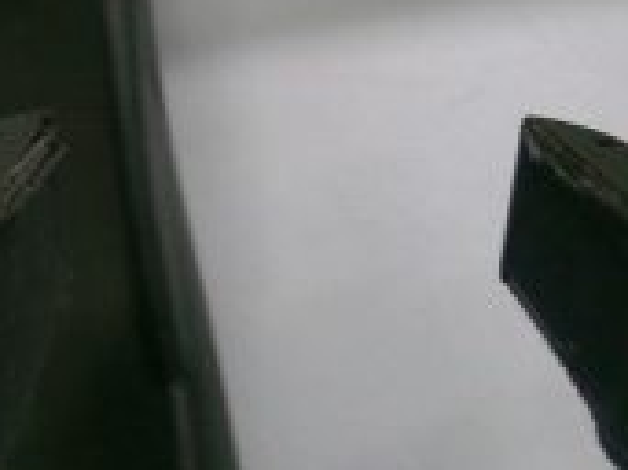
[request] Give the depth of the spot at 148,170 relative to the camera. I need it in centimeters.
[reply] About 16.1 centimeters.
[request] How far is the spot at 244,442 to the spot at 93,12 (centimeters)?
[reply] About 10.5 centimeters.
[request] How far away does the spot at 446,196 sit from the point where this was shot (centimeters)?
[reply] About 17.8 centimeters.
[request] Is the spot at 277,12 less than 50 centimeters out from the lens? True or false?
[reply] True.
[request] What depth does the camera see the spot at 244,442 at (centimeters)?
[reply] About 14.3 centimeters.
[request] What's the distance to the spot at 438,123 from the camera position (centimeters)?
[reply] About 18.9 centimeters.
